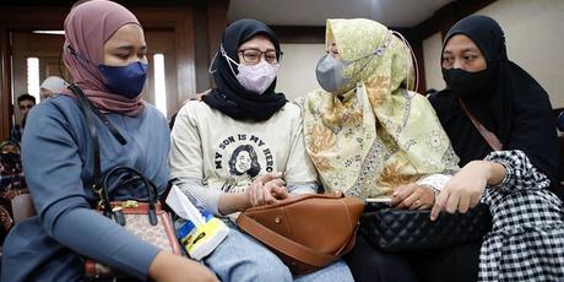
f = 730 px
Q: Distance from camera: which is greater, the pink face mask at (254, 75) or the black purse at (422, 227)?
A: pink face mask
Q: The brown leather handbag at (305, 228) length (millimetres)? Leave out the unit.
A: 279
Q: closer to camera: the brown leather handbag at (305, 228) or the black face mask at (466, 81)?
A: brown leather handbag
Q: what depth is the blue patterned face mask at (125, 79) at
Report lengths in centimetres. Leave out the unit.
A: 179.4
